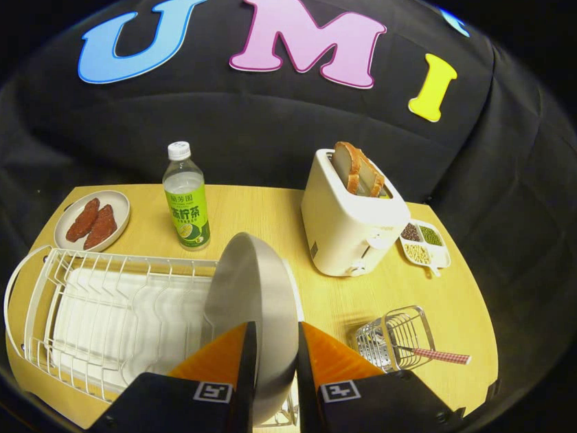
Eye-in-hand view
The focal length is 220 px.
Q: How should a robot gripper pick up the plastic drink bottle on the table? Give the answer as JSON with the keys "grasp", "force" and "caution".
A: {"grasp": "close the fingers around the sides of the body, keeping it upright", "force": "gentle but firm", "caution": "avoid squeezing hard enough to crush the plastic or tipping it over"}
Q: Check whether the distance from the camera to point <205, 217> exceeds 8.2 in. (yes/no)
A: yes
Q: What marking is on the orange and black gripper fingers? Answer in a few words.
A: Black-and-white square marker tags
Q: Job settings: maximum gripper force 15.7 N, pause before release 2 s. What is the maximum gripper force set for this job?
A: The maximum gripper force is set to 15.7 N.
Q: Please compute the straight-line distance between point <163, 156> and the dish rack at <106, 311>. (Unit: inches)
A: ~17 in
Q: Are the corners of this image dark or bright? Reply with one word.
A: Dark
